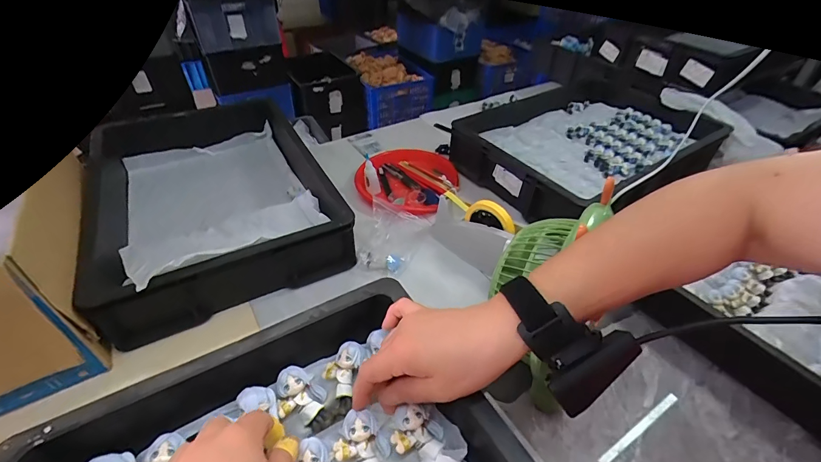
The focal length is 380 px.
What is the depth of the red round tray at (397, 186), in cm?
91.8
